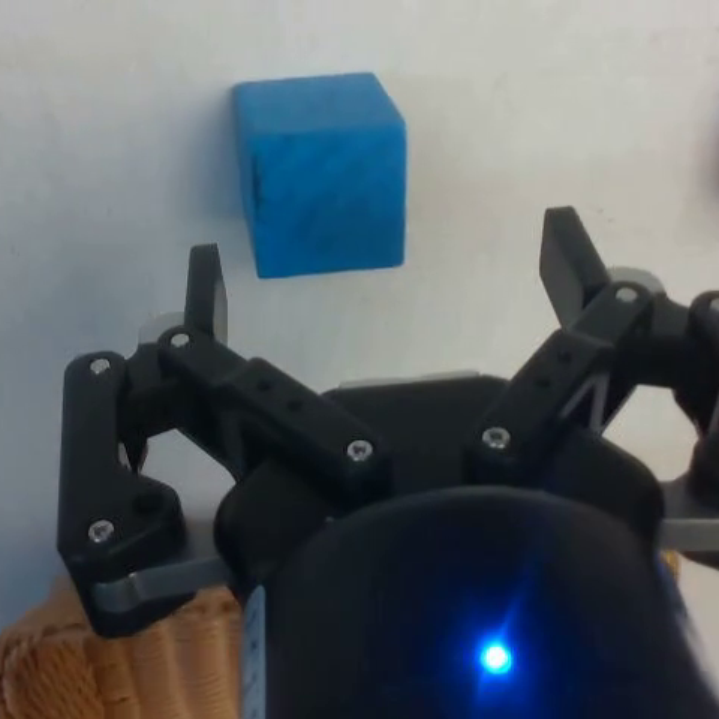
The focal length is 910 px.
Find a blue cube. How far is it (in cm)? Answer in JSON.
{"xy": [319, 138], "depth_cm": 26.5}
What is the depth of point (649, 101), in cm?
32.4
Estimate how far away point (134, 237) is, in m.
0.34
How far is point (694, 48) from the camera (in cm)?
31.5
